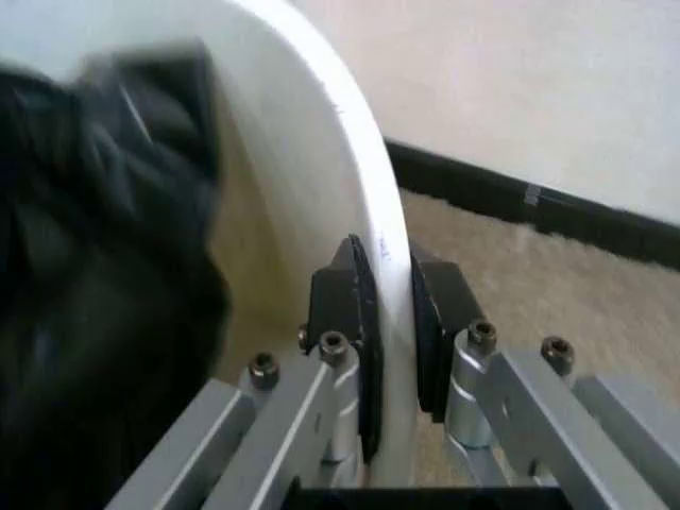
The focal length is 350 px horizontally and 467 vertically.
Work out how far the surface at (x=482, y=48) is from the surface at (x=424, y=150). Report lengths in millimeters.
106 mm

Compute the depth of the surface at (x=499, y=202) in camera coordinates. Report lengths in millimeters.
389 mm

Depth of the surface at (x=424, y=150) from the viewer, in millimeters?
371 mm

